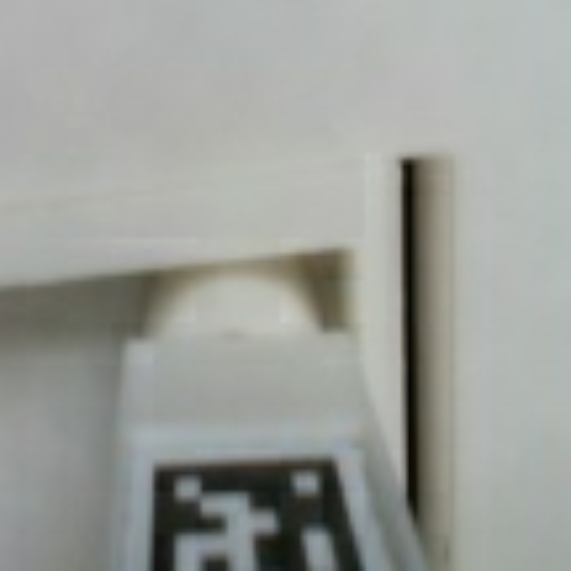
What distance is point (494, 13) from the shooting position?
4.57 inches

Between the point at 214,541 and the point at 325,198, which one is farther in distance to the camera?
the point at 325,198

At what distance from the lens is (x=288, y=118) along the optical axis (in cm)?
11.7

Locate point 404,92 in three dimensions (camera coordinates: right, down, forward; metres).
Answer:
(0.016, -0.015, 0.117)

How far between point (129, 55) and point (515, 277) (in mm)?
57

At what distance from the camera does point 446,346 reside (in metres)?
0.124

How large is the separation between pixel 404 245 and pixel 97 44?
1.89 inches

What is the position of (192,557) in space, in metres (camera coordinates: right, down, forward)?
(-0.008, 0.014, 0.074)

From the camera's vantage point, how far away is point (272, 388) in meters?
0.095

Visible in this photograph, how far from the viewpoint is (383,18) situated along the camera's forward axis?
0.378ft

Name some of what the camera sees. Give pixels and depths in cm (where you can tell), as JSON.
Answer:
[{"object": "leg", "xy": [251, 520]}, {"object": "white panel", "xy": [81, 150], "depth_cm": 11.6}]

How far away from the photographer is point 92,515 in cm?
15.5

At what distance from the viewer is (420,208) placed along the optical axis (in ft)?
0.403

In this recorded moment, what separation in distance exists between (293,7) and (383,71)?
13 millimetres

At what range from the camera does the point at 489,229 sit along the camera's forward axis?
12.1cm

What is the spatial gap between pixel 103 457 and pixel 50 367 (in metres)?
0.014

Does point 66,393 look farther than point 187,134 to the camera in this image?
Yes

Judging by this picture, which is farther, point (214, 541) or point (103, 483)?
point (103, 483)
